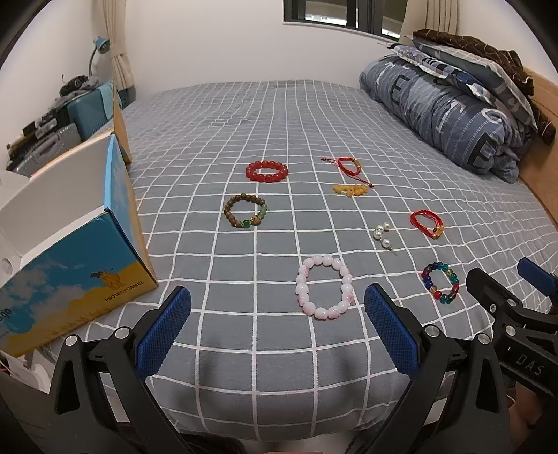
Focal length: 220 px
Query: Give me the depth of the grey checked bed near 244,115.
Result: 68.0 centimetres
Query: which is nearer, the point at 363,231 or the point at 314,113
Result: the point at 363,231
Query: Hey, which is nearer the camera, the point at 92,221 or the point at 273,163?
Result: the point at 92,221
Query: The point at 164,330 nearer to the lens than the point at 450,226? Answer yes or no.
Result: yes
